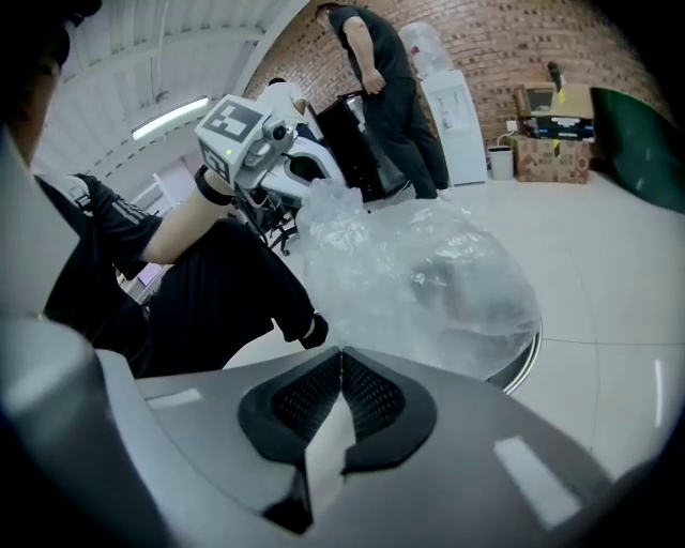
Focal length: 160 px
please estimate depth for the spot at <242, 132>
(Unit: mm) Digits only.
121
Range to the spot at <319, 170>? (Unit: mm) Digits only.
194
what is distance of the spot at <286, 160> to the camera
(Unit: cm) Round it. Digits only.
17
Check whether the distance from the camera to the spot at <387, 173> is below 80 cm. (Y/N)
N
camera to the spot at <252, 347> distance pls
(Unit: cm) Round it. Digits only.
78
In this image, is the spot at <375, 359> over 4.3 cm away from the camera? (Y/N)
Y
